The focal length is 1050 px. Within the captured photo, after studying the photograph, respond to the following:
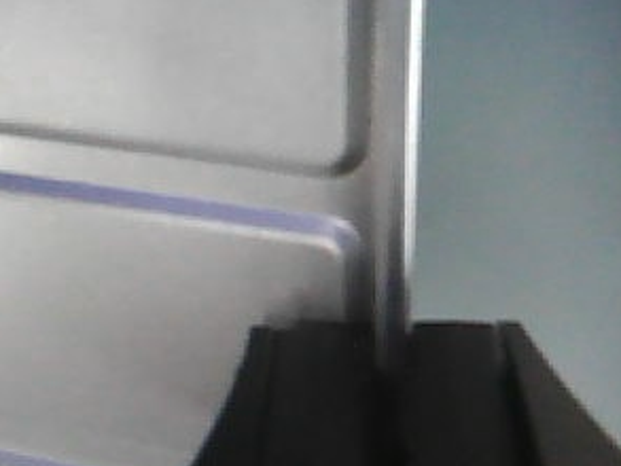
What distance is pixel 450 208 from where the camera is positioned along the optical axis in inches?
6.83

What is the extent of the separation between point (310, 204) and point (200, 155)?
0.017m

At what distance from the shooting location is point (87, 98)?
135mm

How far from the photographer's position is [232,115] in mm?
129

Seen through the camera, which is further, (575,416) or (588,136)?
(588,136)

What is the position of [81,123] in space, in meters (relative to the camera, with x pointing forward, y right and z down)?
(0.137, -0.030, -0.014)

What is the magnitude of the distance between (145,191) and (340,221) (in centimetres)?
2.9

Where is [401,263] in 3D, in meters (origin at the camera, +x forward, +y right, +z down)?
(0.118, 0.010, 0.003)

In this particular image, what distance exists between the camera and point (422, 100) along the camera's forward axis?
6.79 inches

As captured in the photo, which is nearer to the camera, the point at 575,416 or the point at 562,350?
the point at 575,416

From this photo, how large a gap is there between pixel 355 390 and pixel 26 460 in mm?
75

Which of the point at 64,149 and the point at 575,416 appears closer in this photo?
the point at 575,416

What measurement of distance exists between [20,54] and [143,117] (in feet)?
0.060

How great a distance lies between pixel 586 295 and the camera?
17.1 cm

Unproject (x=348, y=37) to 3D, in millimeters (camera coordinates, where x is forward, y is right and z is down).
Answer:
(118, 4, -22)

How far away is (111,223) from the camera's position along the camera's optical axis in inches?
5.59

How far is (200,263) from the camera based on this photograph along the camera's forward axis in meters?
0.139

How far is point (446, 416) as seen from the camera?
0.096 m

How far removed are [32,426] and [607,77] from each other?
102 millimetres

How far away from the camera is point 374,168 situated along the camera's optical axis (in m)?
0.121

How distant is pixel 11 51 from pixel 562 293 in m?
0.094
